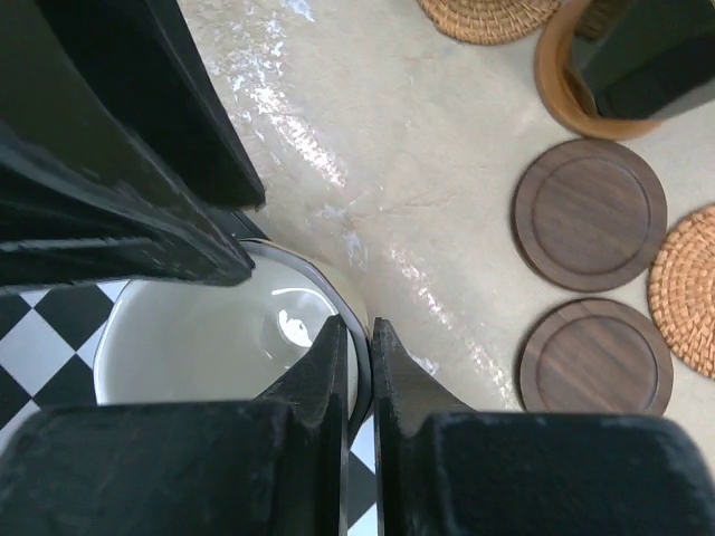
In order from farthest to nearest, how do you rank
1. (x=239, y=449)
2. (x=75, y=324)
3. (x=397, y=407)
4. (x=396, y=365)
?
1. (x=75, y=324)
2. (x=396, y=365)
3. (x=397, y=407)
4. (x=239, y=449)

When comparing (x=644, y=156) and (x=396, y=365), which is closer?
(x=396, y=365)

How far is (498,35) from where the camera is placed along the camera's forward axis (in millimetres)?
257

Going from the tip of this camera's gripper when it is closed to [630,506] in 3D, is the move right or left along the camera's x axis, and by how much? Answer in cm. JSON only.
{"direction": "right", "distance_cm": 1.9}

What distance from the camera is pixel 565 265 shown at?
0.833ft

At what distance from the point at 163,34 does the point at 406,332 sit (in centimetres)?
20.6

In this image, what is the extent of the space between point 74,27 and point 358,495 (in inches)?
9.39

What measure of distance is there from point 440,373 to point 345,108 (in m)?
0.168

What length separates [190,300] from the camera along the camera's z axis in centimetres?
14.7

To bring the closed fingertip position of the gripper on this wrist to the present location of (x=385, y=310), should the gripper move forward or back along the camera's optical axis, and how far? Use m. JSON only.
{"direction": "forward", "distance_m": 0.113}

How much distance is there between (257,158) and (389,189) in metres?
0.082

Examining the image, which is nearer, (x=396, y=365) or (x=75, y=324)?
(x=396, y=365)

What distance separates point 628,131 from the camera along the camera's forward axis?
0.254m

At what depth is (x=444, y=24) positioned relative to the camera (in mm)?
257

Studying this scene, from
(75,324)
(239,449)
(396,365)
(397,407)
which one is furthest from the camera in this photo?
(75,324)

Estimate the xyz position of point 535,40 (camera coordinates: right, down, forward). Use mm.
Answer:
(102, -141, 261)

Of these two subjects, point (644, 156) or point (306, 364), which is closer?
point (306, 364)

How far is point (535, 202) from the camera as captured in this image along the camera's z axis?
0.835ft

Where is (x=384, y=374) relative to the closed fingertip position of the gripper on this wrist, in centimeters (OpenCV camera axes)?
(0.5, 0.3, -5.6)

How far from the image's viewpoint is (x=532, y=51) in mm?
261

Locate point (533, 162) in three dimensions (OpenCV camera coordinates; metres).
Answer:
(0.098, -0.066, 0.258)

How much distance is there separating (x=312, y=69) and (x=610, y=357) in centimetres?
24.5

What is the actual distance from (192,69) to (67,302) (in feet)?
0.693

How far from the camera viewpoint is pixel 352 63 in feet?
0.865

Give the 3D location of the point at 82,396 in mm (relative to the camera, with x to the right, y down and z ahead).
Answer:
(-161, 69, 246)

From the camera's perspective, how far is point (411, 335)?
262 mm

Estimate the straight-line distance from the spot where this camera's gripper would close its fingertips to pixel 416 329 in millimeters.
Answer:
117
